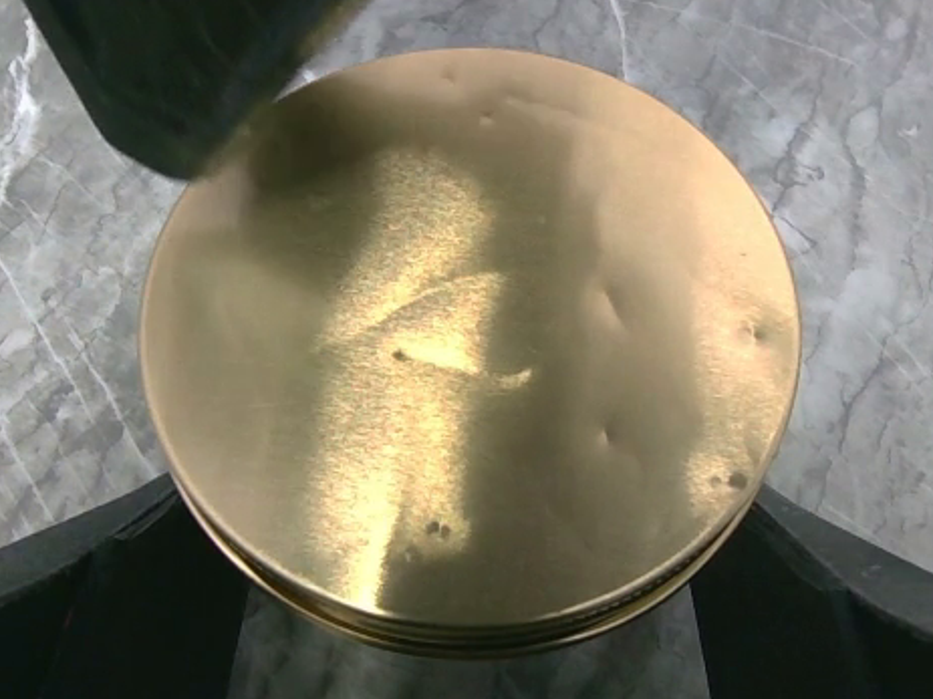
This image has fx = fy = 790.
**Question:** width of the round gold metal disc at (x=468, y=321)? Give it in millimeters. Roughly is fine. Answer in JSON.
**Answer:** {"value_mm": 78}

